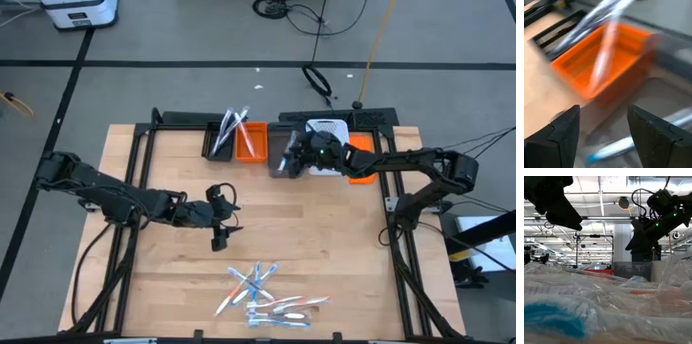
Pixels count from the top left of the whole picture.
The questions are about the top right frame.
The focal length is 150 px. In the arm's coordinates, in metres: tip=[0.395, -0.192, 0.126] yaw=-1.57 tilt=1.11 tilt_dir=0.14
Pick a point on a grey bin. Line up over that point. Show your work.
Grey bin: pixel (602, 133)
Spot straight below the gripper: (622, 159)
Error right in the image ≈ -0.024 m
Error up in the image ≈ 0.037 m
Image right, in the arm's axes = (cos(yaw), sin(yaw)) = (cos(-1.57), sin(-1.57)) = (0.001, -1.000)
Image up, in the arm's axes = (-sin(yaw), cos(yaw)) = (1.000, 0.001)
Move = error right * image right + error up * image up = -0.024 * (0.001, -1.000) + 0.037 * (1.000, 0.001) = (0.037, 0.024) m
New position = tip + move = (0.395, -0.192) + (0.037, 0.024) = (0.432, -0.168) m
Length of the move = sqrt(0.037^2 + 0.024^2) = 0.044 m
Already lined up (within 0.02 m)? 0.044 >= 0.02, so no
